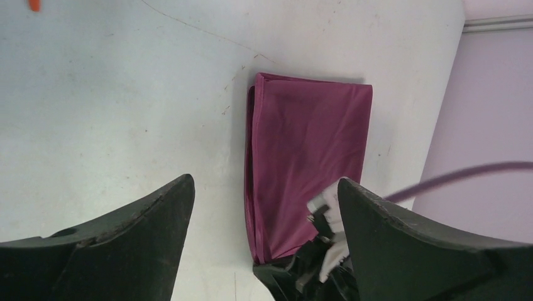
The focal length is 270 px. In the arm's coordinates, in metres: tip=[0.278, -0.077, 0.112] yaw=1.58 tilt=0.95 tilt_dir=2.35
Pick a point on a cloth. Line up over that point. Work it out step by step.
Cloth: at (308, 115)
Where the gripper would land: (174, 148)
Offset right in the image ≈ 0.173 m
Offset up in the image ≈ 0.008 m
Image right, in the arm's axes = (cos(yaw), sin(yaw)) = (cos(1.58), sin(1.58)) = (-0.009, 1.000)
Image up, in the arm's axes = (-sin(yaw), cos(yaw)) = (-1.000, -0.009)
Move = offset right · image right + offset up · image up = 0.173 · (-0.009, 1.000) + 0.008 · (-1.000, -0.009) = (-0.010, 0.173) m
Target = tip + move = (0.278, -0.077) + (-0.010, 0.173) = (0.268, 0.096) m
Distance to move = √((-0.010)² + 0.173²) = 0.173 m
Lined up before moving (within 0.02 m)? 0.173 ≥ 0.02, so no
